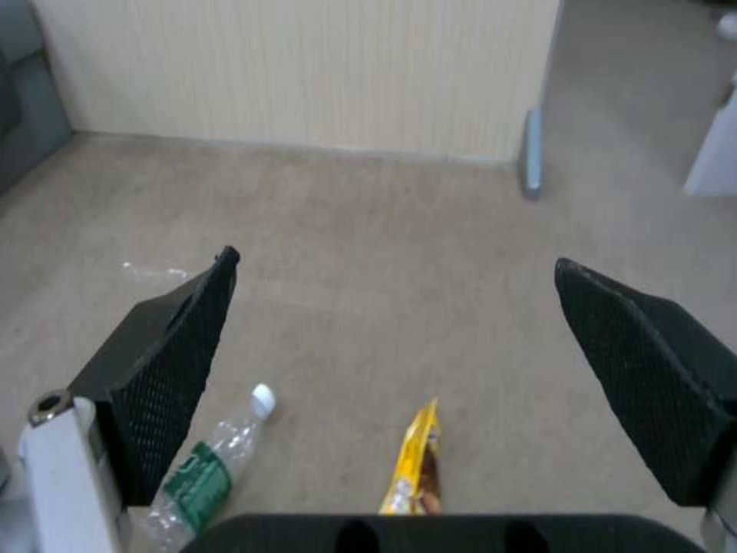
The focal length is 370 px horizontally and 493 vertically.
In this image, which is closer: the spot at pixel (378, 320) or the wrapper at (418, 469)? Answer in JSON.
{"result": "wrapper at (418, 469)"}
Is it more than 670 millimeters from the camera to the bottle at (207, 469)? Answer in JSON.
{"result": false}
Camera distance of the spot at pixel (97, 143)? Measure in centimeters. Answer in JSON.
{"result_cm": 100}
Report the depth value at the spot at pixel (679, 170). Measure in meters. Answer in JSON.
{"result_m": 0.96}
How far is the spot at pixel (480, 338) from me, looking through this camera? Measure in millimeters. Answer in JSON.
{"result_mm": 602}
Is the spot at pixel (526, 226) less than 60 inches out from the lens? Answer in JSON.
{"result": true}
